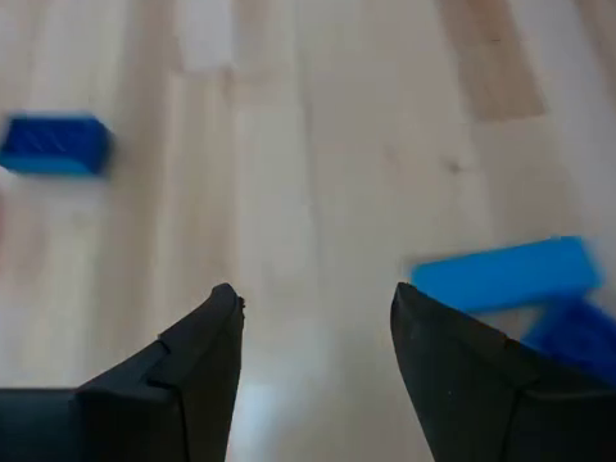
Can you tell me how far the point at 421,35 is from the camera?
0.878 feet

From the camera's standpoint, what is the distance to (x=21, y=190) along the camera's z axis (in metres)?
0.254

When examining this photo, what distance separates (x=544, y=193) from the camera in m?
0.219

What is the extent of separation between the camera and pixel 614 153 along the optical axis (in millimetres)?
224

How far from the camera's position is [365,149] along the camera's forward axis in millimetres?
239

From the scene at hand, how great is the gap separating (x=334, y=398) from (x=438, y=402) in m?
0.117

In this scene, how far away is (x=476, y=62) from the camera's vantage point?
0.837ft

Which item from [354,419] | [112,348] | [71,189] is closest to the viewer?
[354,419]

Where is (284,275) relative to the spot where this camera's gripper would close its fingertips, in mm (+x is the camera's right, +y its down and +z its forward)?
(-14, 3, 106)

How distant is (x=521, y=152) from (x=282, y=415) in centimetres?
18.2

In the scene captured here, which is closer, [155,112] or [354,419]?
[354,419]

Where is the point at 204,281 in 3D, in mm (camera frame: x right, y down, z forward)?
(-55, 27, 218)

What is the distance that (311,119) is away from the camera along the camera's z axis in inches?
9.90

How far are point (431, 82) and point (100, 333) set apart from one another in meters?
0.236

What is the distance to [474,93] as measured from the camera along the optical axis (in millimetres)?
247

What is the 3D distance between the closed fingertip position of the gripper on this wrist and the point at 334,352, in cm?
9.7

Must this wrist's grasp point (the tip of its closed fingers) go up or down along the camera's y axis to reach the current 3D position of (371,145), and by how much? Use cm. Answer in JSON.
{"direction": "up", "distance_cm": 6.9}

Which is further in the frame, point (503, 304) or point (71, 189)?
point (71, 189)

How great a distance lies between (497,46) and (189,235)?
0.704 feet

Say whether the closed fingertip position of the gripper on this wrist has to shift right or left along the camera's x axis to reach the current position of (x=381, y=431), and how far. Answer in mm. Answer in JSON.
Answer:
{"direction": "right", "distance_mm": 30}

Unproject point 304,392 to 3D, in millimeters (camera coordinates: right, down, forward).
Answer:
(-2, 75, 192)

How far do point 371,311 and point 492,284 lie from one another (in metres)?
0.055

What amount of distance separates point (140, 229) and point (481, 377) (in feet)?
0.688

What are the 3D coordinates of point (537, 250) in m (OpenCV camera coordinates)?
(0.102, 0.009, 0.193)

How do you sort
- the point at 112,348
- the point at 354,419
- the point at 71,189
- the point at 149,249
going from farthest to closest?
the point at 71,189
the point at 149,249
the point at 112,348
the point at 354,419

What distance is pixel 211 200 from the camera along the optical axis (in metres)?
0.236

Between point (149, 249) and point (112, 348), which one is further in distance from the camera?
point (149, 249)
